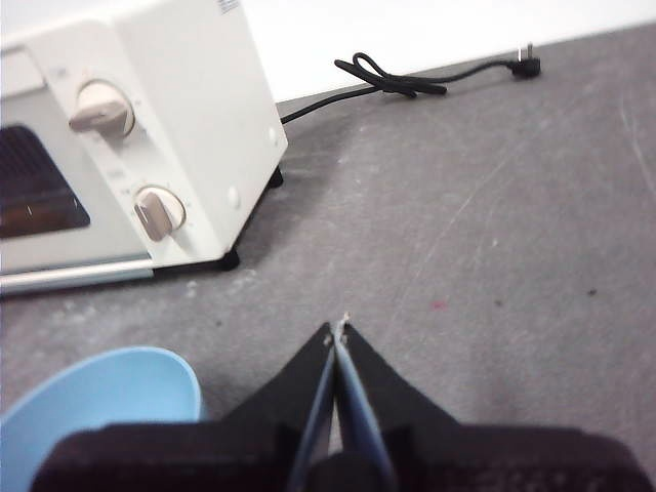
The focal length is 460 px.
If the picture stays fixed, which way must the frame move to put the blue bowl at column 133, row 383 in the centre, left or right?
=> left
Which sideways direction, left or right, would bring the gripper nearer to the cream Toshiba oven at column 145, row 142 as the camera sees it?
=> left
